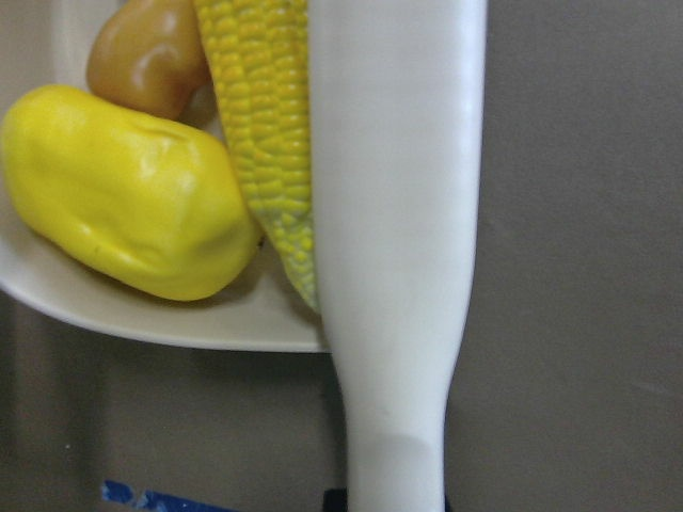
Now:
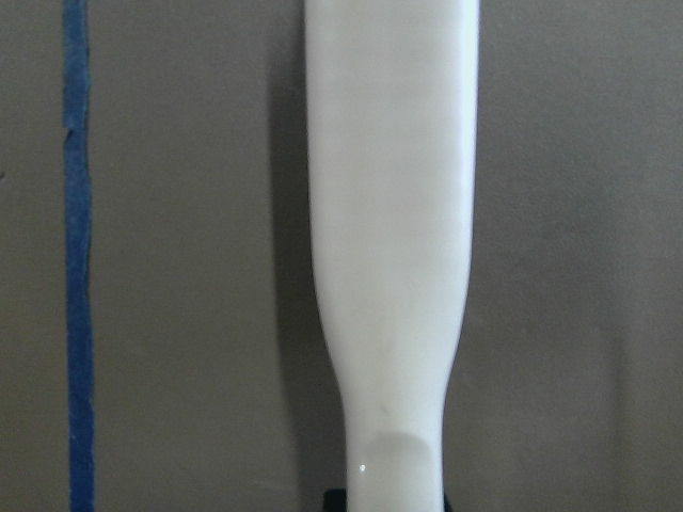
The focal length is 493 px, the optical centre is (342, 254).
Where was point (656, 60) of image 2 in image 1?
out of view
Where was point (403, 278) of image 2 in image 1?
moved
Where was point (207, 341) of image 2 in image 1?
[583, 226]
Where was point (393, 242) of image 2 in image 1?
moved
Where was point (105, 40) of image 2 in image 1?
out of view
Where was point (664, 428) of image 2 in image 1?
out of view
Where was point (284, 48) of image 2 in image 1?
out of view
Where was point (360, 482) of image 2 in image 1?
moved
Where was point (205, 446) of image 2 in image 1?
[573, 339]
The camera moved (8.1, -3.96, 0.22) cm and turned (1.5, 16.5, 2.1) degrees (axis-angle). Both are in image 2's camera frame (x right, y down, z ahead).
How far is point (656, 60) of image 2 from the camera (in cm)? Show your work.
Match in image 1: out of view, so can't triangulate
Depth by eye ≈ 17.0 cm
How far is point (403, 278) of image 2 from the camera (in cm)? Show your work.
Match in image 1: it moved, so can't triangulate
Depth by eye ≈ 11.8 cm
